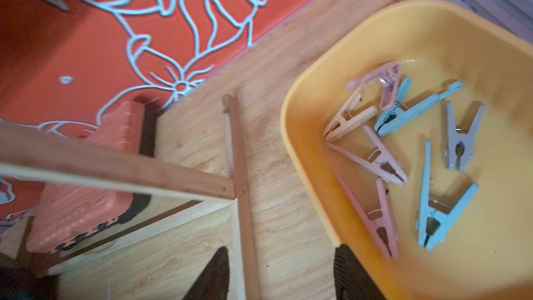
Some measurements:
My fingers vs the yellow tub at x=526, y=212: how far apart, left to right (centimetres)?
Answer: 17.0 centimetres to the right.
Suppose you drive the end effector forward by 10 centimetres. Would you still come up short of the yellow tub at x=526, y=212? (yes/no)
Answer: No.
